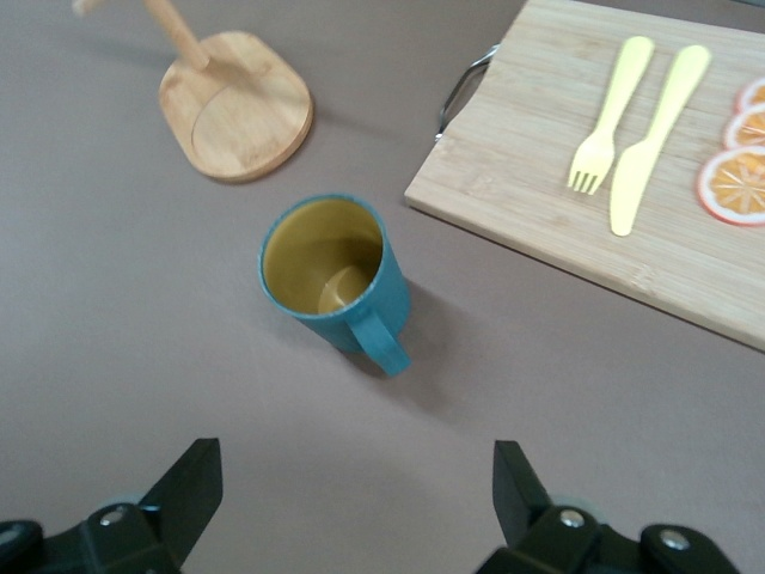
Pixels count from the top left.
- Does the handle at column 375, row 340 span more than 2.9 centimeters in width?
Options: Yes | No
- No
- The spot occupied by the handle at column 375, row 340 is where the cup at column 328, row 268 needs to end up; what move in the camera's left/right, up/down and forward/back directions gets it there?
Options: 4.0 centimeters to the left, then 4.6 centimeters down, then 9.7 centimeters back | 4.0 centimeters to the right, then 4.6 centimeters down, then 9.7 centimeters back | 4.0 centimeters to the right, then 4.6 centimeters up, then 9.7 centimeters back | 4.0 centimeters to the left, then 4.6 centimeters up, then 9.7 centimeters back
- 4.0 centimeters to the right, then 4.6 centimeters down, then 9.7 centimeters back
